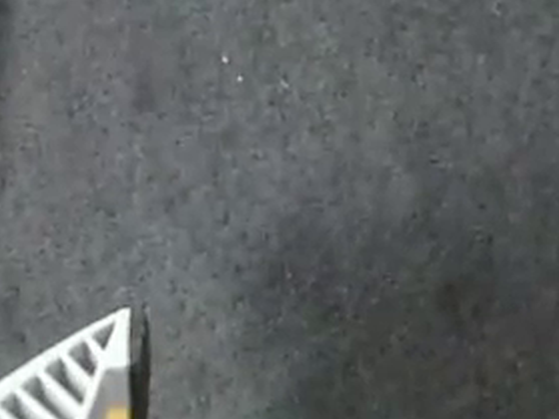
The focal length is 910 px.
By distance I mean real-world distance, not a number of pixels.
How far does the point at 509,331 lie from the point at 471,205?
1.9 cm

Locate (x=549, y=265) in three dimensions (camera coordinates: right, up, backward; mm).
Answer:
(38, -8, -133)

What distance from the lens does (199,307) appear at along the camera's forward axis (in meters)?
0.146

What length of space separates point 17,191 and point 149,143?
0.026 meters

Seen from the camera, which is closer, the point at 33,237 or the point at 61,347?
the point at 61,347

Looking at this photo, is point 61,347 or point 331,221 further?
point 331,221

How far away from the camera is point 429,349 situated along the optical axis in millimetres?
136

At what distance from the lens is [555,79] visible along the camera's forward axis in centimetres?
13.5

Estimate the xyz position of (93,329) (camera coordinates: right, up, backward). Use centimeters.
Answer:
(-2.3, -1.5, -11.2)

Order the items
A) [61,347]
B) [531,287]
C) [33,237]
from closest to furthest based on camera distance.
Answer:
[61,347]
[531,287]
[33,237]

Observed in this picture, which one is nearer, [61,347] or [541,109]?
[61,347]

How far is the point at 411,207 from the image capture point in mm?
139

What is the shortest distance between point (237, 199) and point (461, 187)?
0.113 feet

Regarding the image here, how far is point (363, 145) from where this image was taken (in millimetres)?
141

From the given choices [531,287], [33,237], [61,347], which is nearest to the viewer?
[61,347]

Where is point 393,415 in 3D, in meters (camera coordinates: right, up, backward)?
(0.017, -0.030, -0.137)

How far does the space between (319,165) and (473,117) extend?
0.078ft

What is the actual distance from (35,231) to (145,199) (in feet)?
0.070

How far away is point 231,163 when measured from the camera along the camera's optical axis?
147 millimetres

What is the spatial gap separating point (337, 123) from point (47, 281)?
0.185ft

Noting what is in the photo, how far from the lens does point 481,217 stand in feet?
0.446

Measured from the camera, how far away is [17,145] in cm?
15.7

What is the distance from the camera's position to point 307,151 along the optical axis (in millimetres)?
144
